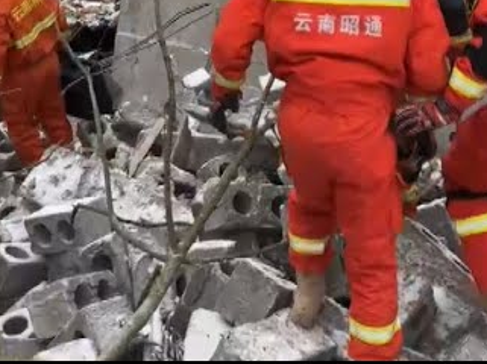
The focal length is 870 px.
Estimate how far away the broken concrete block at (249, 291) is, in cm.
363.9
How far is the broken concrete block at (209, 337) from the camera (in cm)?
359.6
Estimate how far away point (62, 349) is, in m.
3.72
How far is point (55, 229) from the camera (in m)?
4.85
